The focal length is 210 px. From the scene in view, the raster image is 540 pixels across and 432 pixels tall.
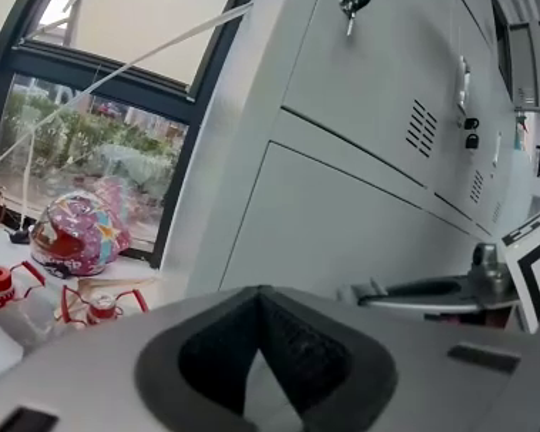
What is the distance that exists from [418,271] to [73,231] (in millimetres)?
876

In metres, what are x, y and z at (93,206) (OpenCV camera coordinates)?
(-0.576, -0.015, 0.576)

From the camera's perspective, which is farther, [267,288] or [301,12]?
[301,12]

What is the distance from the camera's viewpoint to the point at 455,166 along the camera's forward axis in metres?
0.31

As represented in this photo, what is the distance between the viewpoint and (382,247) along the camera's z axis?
0.27 m

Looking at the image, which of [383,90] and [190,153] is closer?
[383,90]

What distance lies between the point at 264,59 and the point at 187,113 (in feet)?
2.37

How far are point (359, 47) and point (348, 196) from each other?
0.531 ft

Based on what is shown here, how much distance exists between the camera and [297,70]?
0.532 feet

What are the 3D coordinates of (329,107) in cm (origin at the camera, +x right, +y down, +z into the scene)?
(5.9, -10.2, 18.5)

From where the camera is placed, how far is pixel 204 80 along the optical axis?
707 mm

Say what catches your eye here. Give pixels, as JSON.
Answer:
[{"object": "window", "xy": [83, 106]}]

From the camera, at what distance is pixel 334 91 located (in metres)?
0.18

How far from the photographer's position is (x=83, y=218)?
0.54 metres

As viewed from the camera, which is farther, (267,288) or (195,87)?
(195,87)

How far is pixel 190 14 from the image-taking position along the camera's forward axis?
0.64m

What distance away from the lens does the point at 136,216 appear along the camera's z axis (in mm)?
918

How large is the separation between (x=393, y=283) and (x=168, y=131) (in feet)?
3.00
